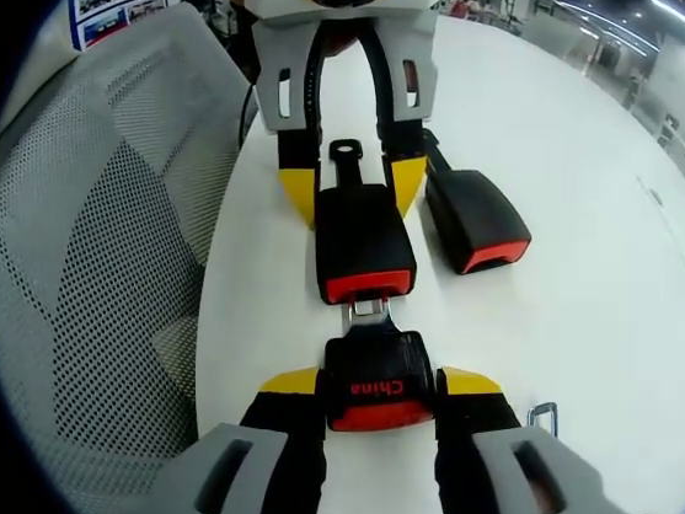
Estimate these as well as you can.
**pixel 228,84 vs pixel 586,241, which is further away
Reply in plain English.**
Ranking pixel 228,84 and pixel 586,241 by depth, the farther comes out as pixel 228,84.

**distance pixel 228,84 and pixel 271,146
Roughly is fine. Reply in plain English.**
Measured in 3D, the distance from pixel 228,84 to pixel 271,146 is 132 millimetres.

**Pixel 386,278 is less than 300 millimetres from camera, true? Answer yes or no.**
Yes.

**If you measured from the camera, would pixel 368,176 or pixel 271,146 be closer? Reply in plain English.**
Of the two, pixel 368,176 and pixel 271,146, the one nearest the camera is pixel 368,176.

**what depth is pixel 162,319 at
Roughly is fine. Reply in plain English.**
Pixel 162,319 appears at a camera distance of 153 millimetres.

